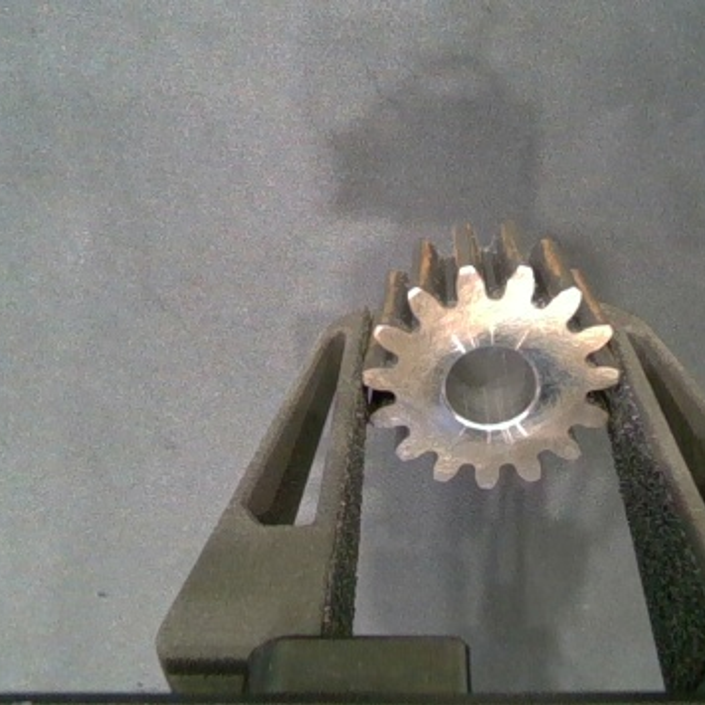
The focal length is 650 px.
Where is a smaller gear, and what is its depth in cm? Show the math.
Position in the image: (490, 381)
Edge pixels: (388, 427), (581, 295)
Span in pixels = √((581 - 388)² + (427 - 295)²) = 234 px
True span ≈ 3.8 cm
Depth = focal length × true span / span in pixels = 650 × 3.8 / 234 = 10.6 cm
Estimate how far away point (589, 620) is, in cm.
23.8
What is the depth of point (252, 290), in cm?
19.9
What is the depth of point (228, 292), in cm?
20.0
